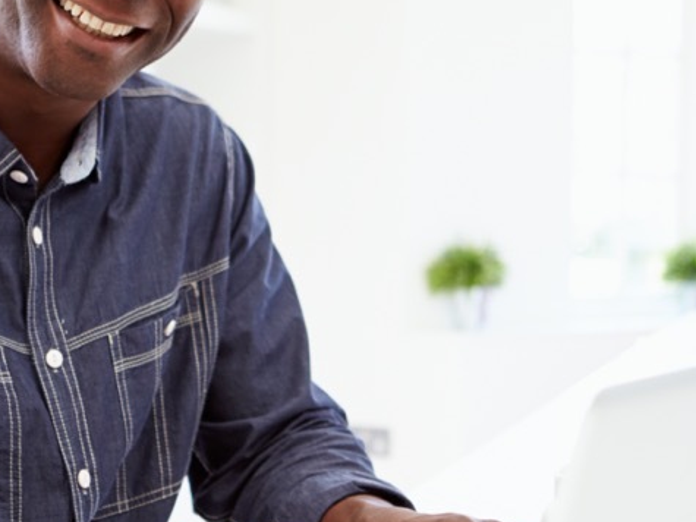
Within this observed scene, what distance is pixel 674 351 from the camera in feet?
10.7

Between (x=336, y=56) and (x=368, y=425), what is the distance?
118cm

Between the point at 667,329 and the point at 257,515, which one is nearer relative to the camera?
the point at 257,515

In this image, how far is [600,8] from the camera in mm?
5754

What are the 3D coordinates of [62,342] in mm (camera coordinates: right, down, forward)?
(-257, 73, 1489)

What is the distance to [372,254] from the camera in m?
5.23

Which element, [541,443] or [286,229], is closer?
[541,443]

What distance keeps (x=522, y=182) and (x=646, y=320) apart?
68 centimetres

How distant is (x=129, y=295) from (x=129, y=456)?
6.5 inches

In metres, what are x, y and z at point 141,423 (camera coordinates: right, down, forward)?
(-0.20, 0.15, 1.58)

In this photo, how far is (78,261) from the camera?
5.04 ft

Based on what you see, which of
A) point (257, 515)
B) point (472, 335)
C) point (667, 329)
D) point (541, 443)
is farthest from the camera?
point (472, 335)

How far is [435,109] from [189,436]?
3.70m

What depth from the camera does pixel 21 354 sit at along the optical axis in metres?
1.46

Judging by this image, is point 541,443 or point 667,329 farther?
point 667,329

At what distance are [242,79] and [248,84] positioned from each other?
24 mm

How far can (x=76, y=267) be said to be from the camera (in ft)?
5.03

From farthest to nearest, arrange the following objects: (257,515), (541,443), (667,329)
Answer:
(667,329)
(541,443)
(257,515)

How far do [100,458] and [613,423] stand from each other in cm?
80

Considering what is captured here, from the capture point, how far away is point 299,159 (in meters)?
5.26

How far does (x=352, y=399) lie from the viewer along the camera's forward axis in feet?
17.3

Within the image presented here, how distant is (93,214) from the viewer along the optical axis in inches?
62.1

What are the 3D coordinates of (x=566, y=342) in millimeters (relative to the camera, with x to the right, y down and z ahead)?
(711, 265, 5326)
